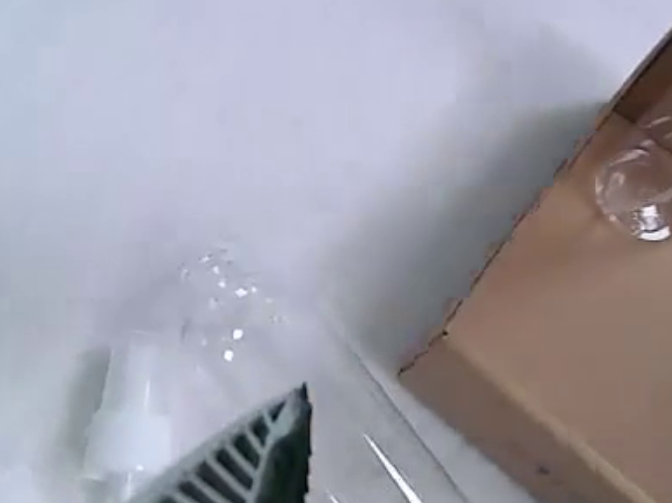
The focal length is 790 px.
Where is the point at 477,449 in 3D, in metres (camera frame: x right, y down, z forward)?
(0.042, 0.059, 0.237)

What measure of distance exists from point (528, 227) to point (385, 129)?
0.059 meters

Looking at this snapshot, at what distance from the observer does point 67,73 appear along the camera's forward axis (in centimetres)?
24.1

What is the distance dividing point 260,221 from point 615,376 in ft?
0.408

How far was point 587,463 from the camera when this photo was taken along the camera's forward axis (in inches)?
8.08

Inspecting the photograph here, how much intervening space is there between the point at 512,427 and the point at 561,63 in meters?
0.137

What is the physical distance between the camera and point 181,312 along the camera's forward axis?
23.1 centimetres

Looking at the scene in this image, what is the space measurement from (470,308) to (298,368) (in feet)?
0.196

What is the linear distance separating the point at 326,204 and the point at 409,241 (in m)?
0.029

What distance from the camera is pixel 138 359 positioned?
225 mm

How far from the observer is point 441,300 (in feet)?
0.803

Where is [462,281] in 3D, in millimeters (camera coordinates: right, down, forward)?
(40, 9, 248)

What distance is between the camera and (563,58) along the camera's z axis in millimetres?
283

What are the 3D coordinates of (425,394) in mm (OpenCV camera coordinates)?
(26, 42, 232)

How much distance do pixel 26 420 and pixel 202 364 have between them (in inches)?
1.89

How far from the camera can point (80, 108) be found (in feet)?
0.787

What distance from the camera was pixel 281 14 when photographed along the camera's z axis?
0.260 metres

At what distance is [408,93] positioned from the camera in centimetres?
26.0
